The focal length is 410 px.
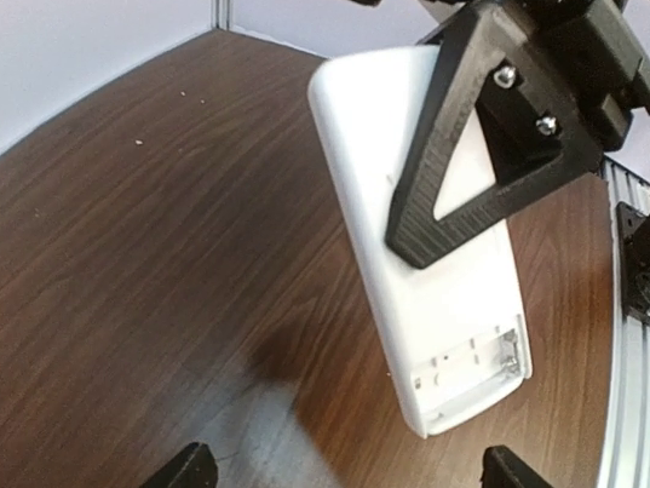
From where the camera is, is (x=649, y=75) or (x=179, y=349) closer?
(x=649, y=75)

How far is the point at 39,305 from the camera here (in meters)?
0.276

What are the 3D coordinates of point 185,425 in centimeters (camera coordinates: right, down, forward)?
(-9.2, 11.8, 23.9)

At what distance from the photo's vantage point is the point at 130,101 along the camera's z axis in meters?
0.474

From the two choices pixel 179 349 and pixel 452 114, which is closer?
pixel 452 114

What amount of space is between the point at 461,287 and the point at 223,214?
0.276m

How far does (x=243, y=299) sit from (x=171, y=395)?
0.092 metres

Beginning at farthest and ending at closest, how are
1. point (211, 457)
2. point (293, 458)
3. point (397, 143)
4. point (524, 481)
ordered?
point (293, 458) > point (397, 143) > point (211, 457) > point (524, 481)

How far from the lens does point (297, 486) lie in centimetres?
22.3

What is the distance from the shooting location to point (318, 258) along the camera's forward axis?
34.2cm

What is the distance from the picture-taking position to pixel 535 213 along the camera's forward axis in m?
0.420

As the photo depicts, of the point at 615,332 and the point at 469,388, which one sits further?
the point at 615,332

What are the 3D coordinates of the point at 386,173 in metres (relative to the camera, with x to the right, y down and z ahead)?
(0.017, -0.020, 0.114)

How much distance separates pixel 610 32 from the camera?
0.293ft

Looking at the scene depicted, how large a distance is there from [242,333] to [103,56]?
51.0 centimetres

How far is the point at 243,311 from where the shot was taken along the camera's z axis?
0.300 m

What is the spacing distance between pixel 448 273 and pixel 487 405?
0.055 metres

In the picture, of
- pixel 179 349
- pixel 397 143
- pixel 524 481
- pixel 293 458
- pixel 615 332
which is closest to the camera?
pixel 524 481

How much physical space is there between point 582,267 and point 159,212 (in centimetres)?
43.3

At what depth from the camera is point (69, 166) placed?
38.3cm

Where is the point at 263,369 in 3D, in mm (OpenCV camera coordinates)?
(-43, 87, 273)

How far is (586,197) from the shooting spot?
0.461 meters

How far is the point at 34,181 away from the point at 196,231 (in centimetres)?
21.4
